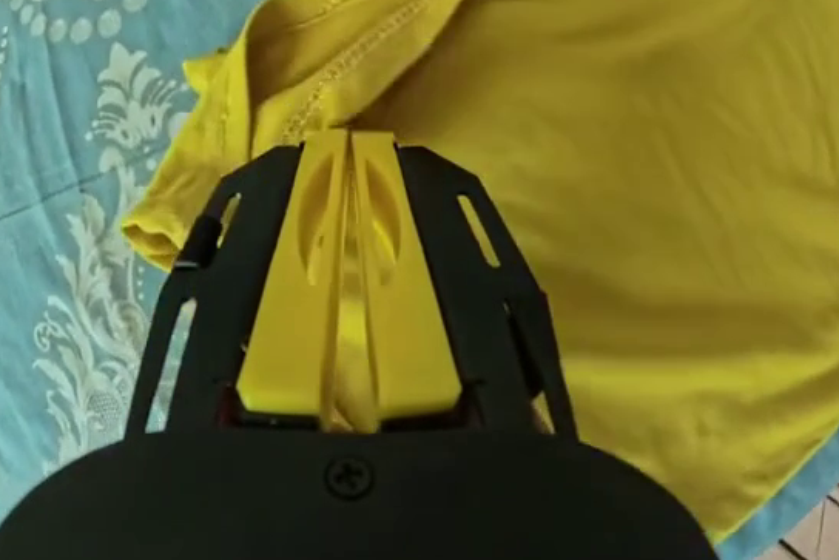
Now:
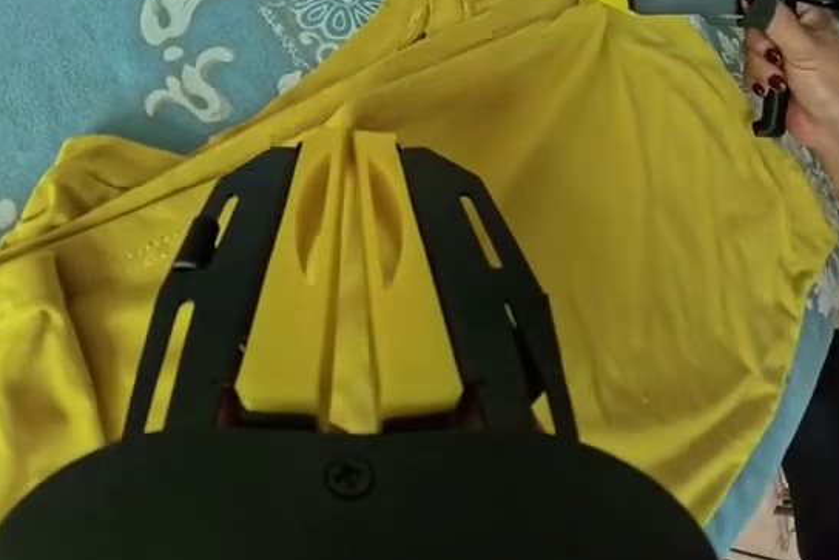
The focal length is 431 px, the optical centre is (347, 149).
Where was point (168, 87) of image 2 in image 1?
out of view
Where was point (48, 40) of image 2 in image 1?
out of view
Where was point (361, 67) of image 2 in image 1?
out of view
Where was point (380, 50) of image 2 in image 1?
out of view
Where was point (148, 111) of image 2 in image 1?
out of view
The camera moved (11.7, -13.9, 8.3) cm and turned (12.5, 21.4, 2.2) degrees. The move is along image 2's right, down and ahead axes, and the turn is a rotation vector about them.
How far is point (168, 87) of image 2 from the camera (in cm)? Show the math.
Match in image 1: out of view, so can't triangulate
Estimated depth: about 33.6 cm
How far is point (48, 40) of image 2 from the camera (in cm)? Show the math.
Match in image 1: out of view, so can't triangulate
Estimated depth: about 32.7 cm
